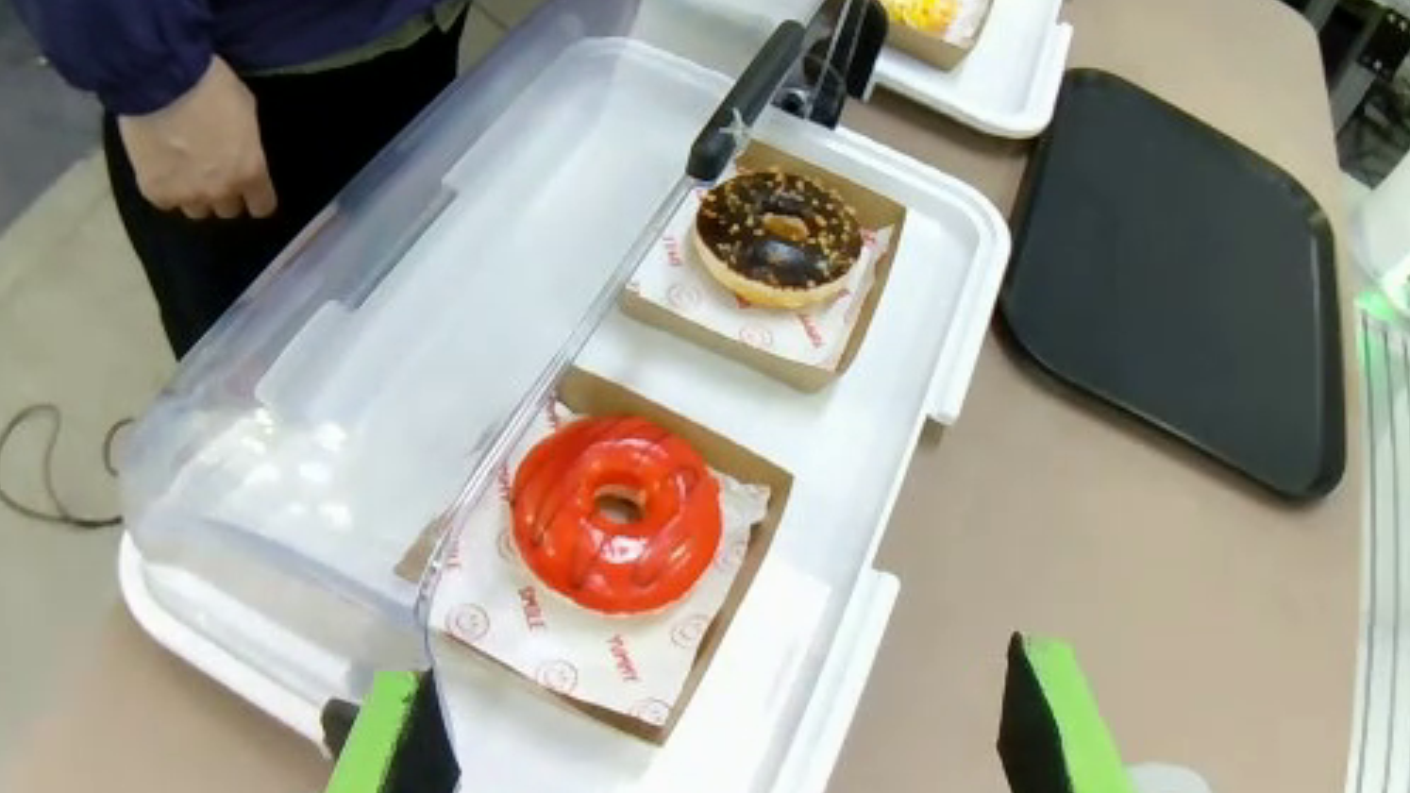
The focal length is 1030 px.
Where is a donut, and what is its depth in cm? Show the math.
Position in the image: (618, 502)
Edges: (513, 515), (720, 515)
Size in pixels = 720 - 513 = 207 px
Real size: about 8.8 cm
Depth = focal length * real size / size in pixels = 1030 * 8.8 / 207 = 43.8 cm
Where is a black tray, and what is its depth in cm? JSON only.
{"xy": [1170, 284], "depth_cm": 63.3}
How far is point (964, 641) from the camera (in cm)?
46.0
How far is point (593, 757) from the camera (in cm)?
40.0
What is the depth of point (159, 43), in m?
0.50
